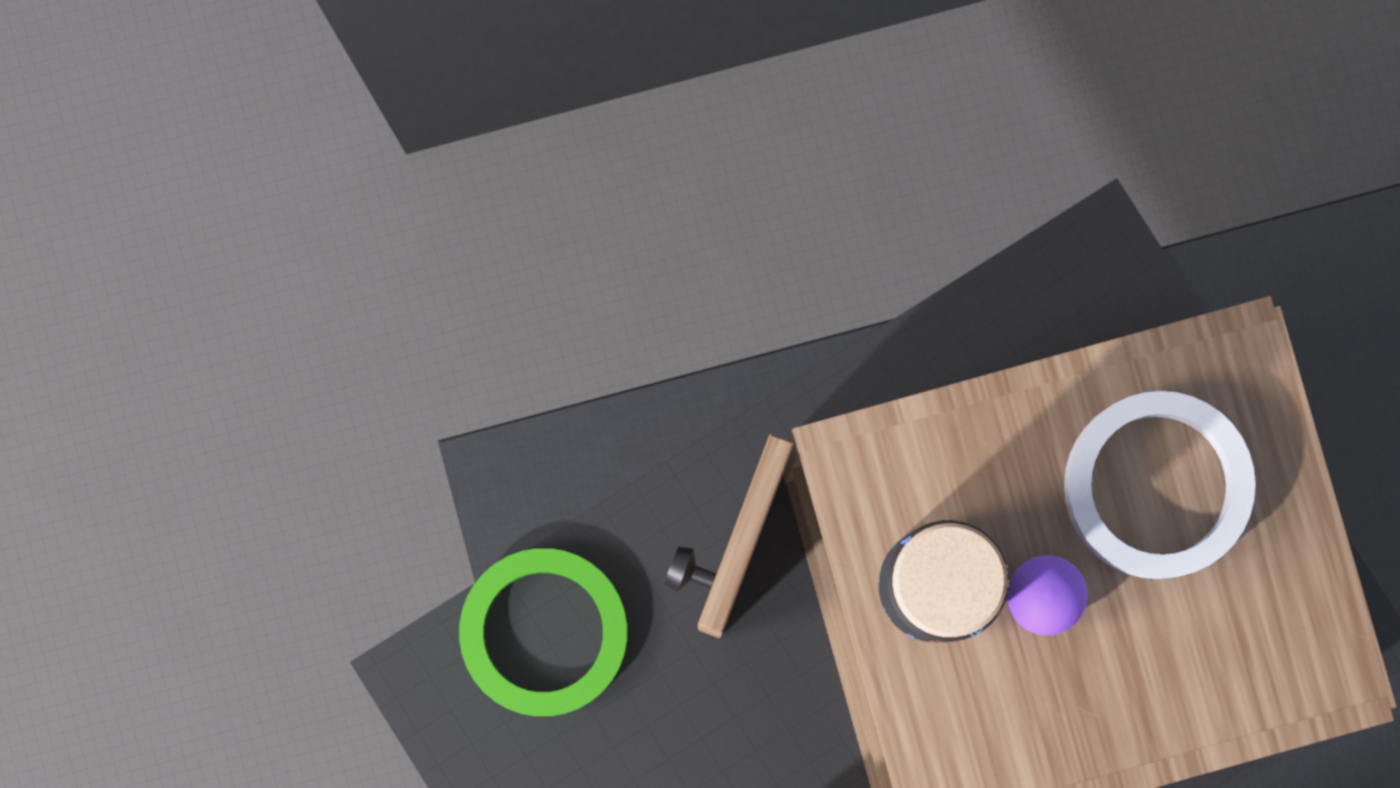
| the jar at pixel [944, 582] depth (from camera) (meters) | 1.92 |
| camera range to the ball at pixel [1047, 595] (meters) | 2.00 |
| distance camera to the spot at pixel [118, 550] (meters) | 3.30 |
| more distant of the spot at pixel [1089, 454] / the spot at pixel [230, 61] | spot at pixel [230, 61] |
